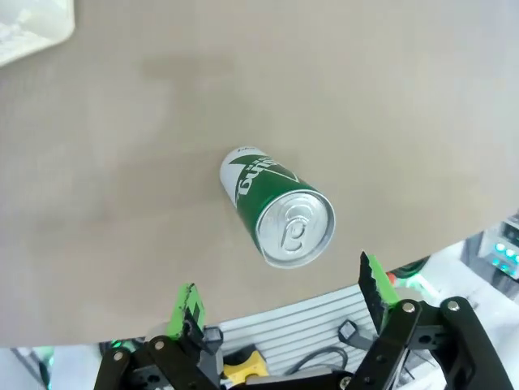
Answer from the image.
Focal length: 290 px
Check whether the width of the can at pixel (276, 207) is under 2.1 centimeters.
no
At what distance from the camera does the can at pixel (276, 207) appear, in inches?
approx. 6.3 inches
